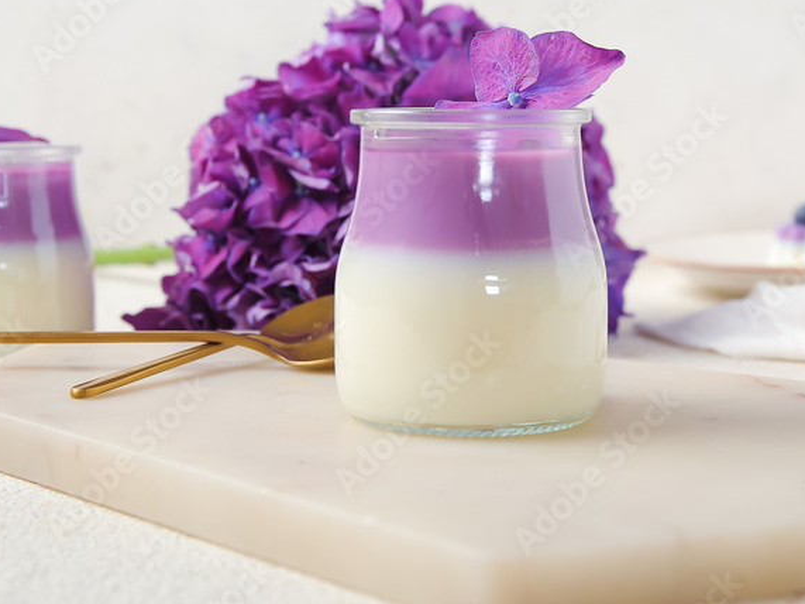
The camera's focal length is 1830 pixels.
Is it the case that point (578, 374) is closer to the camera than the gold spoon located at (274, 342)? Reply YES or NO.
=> YES
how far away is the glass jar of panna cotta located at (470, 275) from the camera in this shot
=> 47.1cm
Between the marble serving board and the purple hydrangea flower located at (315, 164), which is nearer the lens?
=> the marble serving board
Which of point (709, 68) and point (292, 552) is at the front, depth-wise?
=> point (292, 552)
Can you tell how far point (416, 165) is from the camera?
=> 47.9cm
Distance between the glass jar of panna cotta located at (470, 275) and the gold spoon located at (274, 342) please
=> 11.3cm
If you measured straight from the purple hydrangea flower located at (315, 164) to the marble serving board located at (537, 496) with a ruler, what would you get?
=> 20.7cm
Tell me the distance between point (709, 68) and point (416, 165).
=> 47.8cm
